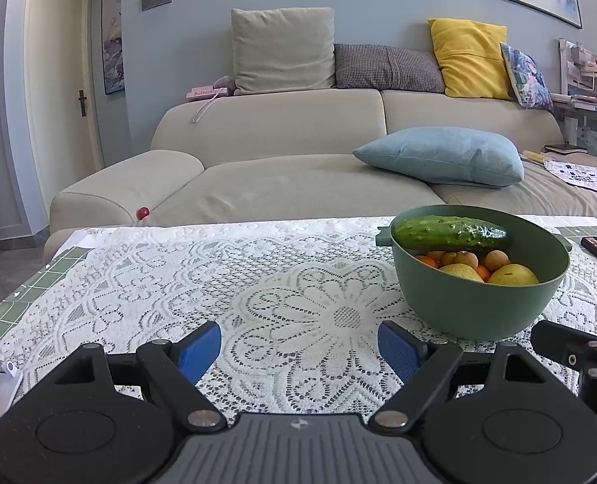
Checking the spot at (x=370, y=138) against the spot at (x=171, y=375), the one with less depth is the spot at (x=171, y=375).
The depth of the spot at (x=125, y=144) minus the depth of the spot at (x=461, y=245) comes out to 82.3 in.
The estimated depth of the spot at (x=491, y=236) from the camera is 12.0 in.
Checking the spot at (x=499, y=68) against the spot at (x=103, y=141), the one with less depth is the spot at (x=499, y=68).
